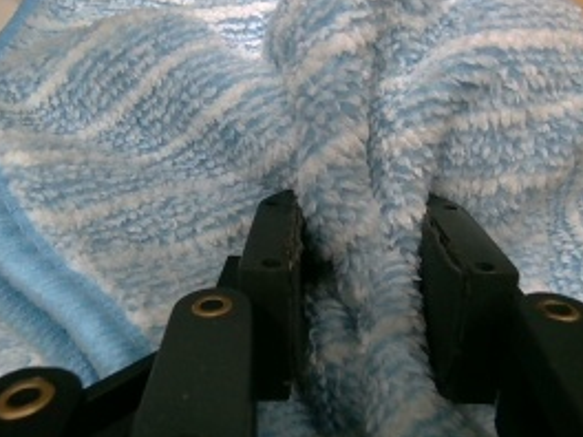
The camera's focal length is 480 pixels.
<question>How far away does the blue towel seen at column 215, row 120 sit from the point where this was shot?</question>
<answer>From where the picture was taken, the blue towel seen at column 215, row 120 is about 11.8 centimeters away.</answer>
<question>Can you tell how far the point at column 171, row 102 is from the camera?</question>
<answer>As far as I can tell, the point at column 171, row 102 is 12.4 centimeters from the camera.</answer>
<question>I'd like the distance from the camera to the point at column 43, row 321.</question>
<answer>The z-distance from the camera to the point at column 43, row 321 is 10.0 centimeters.</answer>
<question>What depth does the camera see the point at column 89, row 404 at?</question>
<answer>From where the picture was taken, the point at column 89, row 404 is about 6.2 centimeters away.</answer>
